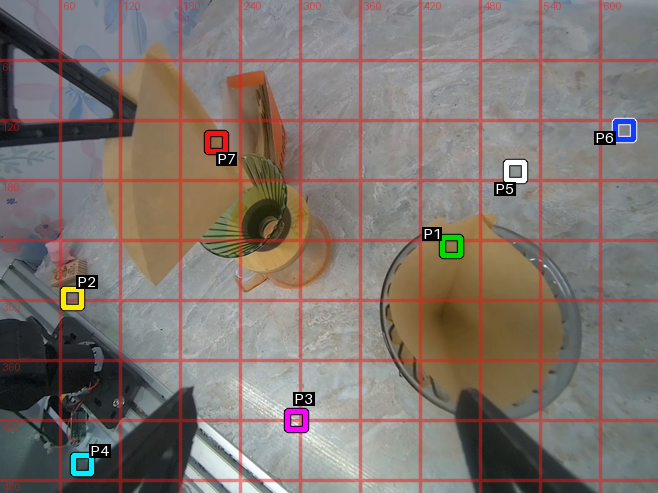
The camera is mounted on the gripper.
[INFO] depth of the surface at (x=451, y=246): 185 millimeters
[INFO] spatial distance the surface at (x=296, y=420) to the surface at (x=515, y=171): 404 millimeters
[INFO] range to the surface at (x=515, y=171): 360 millimeters
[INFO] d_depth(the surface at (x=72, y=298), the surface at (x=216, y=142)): 283 millimeters
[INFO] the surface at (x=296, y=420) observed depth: 335 millimeters
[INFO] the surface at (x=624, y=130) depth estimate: 343 millimeters
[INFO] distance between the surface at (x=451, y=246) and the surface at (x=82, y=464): 544 millimeters
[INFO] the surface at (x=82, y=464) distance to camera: 380 millimeters
